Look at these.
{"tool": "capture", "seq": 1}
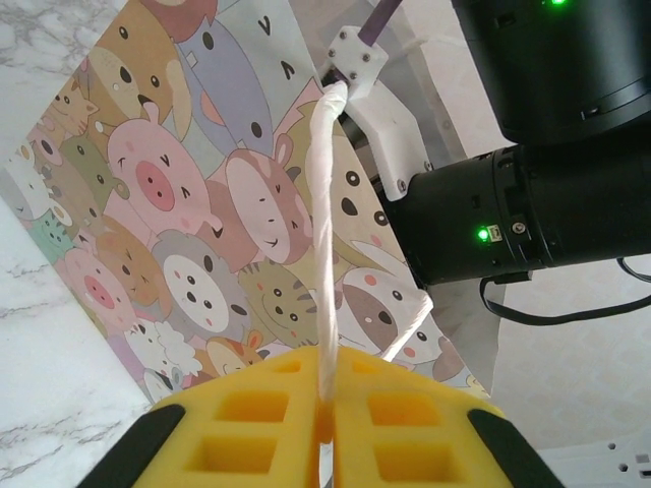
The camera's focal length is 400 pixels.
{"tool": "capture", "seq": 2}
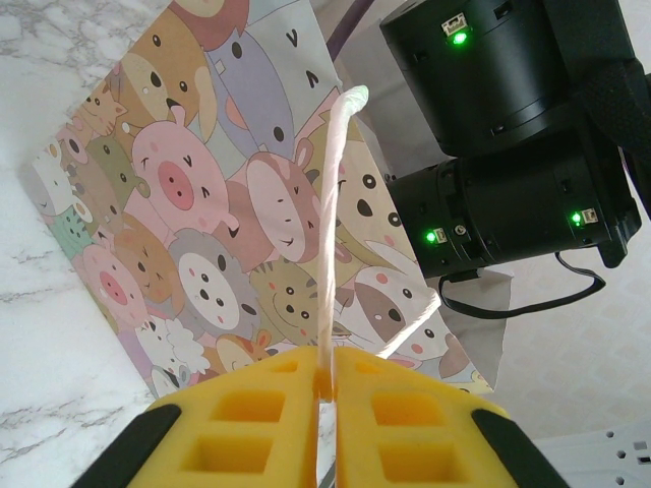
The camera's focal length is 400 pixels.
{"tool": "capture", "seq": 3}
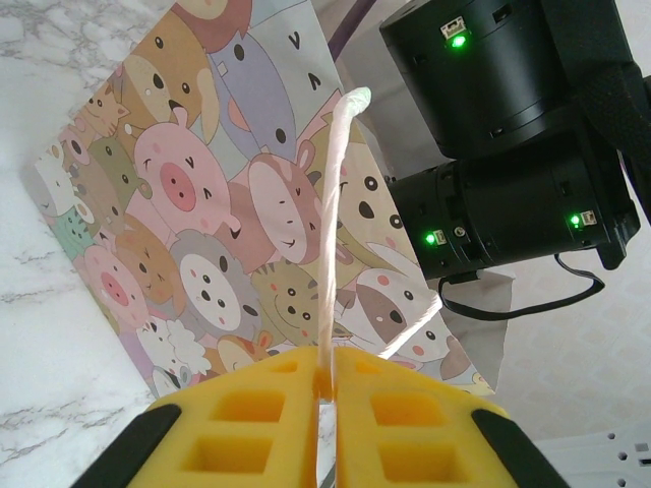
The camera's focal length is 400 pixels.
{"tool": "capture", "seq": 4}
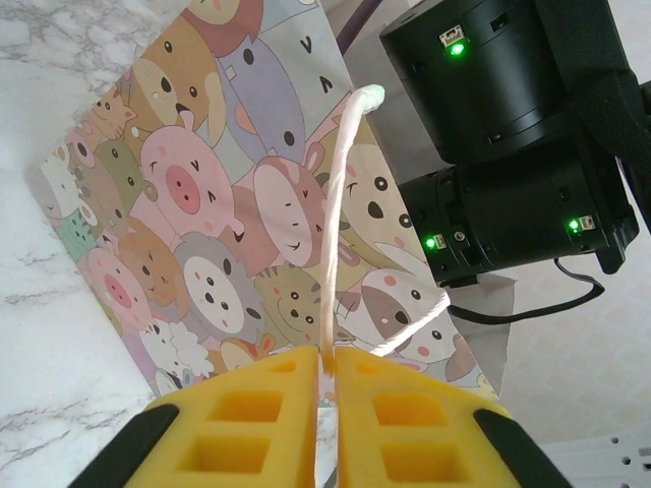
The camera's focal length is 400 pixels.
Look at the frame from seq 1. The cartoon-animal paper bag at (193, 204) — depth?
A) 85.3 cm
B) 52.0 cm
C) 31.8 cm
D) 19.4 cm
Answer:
D
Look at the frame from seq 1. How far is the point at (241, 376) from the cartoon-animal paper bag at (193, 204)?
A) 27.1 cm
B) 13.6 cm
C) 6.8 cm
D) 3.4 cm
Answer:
B
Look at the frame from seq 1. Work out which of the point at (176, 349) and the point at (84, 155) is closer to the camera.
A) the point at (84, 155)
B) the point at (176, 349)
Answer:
A
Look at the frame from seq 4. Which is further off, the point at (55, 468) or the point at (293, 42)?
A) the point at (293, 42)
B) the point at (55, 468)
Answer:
B
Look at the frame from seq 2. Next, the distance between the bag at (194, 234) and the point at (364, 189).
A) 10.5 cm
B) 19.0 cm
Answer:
A
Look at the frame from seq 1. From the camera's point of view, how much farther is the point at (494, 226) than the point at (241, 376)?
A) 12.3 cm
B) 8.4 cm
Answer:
B
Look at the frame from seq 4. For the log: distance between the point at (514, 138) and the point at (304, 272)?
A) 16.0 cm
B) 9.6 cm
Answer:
B
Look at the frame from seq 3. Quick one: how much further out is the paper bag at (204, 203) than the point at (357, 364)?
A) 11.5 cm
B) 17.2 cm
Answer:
A
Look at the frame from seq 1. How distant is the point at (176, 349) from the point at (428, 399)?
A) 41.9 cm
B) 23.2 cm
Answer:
B
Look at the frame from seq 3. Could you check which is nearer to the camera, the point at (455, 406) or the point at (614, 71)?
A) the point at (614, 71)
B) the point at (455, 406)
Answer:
B
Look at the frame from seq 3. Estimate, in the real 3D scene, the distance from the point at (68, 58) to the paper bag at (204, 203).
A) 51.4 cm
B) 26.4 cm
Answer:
B
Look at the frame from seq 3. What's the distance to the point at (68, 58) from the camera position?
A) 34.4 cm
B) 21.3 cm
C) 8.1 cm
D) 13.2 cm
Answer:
A
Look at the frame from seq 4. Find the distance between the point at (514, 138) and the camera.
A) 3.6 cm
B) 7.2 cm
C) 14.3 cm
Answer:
C
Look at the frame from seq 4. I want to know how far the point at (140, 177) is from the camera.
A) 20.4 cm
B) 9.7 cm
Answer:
A
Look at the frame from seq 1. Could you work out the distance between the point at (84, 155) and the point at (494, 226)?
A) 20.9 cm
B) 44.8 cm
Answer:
A
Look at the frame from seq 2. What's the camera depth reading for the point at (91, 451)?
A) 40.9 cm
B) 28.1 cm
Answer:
B
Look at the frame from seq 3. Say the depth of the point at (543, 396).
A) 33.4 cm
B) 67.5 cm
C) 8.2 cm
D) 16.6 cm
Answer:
B
